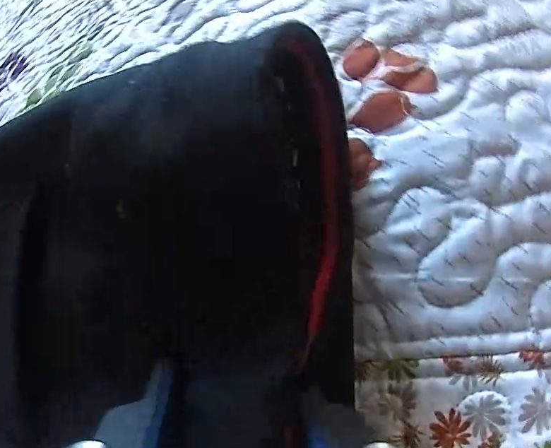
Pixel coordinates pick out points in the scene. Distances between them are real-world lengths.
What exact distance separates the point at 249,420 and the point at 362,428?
0.114 feet

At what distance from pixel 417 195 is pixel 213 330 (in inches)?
3.14

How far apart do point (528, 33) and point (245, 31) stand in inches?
5.39

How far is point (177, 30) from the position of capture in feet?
0.791

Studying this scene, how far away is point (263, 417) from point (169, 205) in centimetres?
6.4

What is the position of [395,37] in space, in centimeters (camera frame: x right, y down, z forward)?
(5.1, -7.9, 16.6)

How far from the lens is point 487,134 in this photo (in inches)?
5.29

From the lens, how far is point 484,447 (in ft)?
0.350

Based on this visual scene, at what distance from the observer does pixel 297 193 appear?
12.1 cm

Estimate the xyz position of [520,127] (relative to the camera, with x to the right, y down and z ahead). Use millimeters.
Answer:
(84, -35, 130)

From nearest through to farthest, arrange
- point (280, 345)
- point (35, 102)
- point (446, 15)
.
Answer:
point (280, 345) < point (446, 15) < point (35, 102)

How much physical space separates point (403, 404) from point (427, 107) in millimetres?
102

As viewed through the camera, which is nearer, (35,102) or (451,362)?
(451,362)

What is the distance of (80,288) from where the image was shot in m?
0.132

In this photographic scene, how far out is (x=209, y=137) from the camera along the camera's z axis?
11.9 cm

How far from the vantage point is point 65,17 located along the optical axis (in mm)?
362

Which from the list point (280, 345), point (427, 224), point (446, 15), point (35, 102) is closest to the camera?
point (280, 345)

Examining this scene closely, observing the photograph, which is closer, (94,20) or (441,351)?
(441,351)

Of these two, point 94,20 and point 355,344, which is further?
point 94,20

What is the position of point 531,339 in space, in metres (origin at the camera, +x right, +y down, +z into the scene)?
(0.081, 0.033, 0.115)

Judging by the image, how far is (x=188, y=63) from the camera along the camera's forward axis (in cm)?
12.8

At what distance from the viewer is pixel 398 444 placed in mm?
120

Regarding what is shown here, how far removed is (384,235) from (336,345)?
41mm
